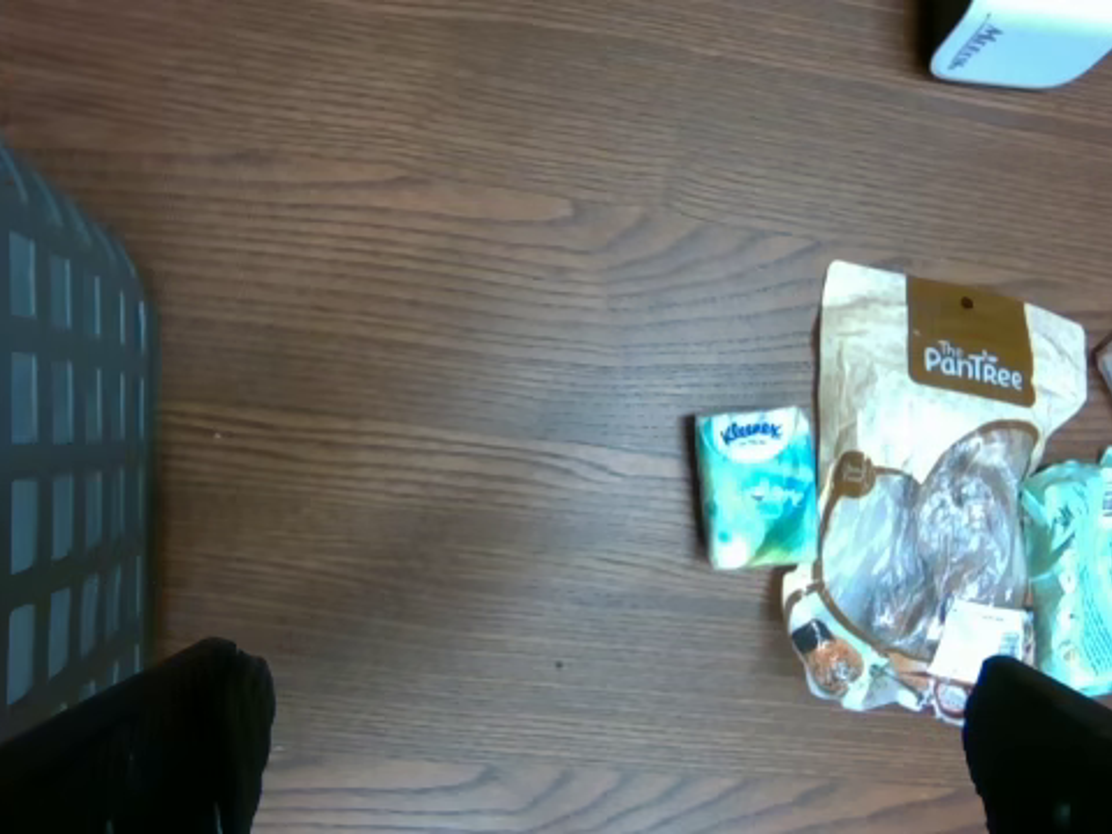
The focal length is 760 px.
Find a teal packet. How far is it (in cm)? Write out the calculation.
Pixel: (1103, 649)
Edges: (1069, 462), (1110, 690)
Size in the image = √((1110 − 1069)² + (690 − 462)²) = 232 px
True size ≈ 11.8 cm
Distance from the camera = focal length × true size / size in the image = 760 × 11.8 / 232 = 38.7 cm
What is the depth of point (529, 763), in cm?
37.2
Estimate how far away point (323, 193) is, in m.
0.36
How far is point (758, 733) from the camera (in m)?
0.39
